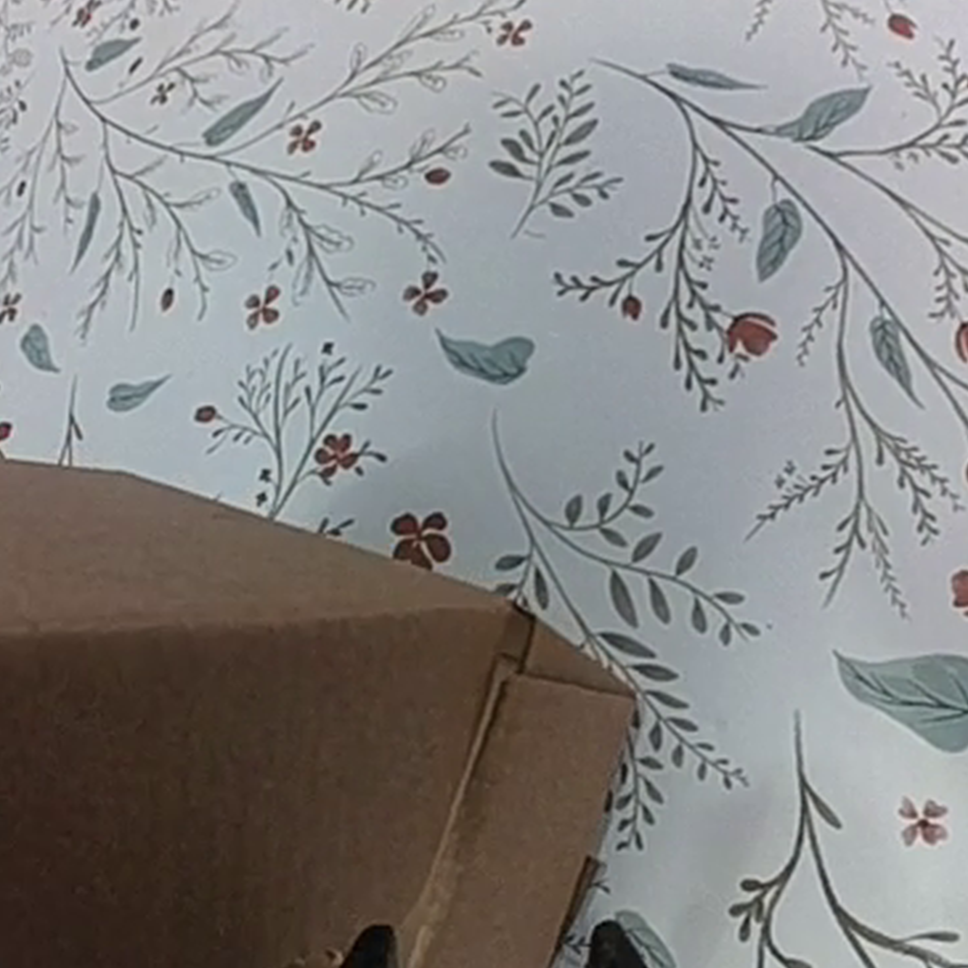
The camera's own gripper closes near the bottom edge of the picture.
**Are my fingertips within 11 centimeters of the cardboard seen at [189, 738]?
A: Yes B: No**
A

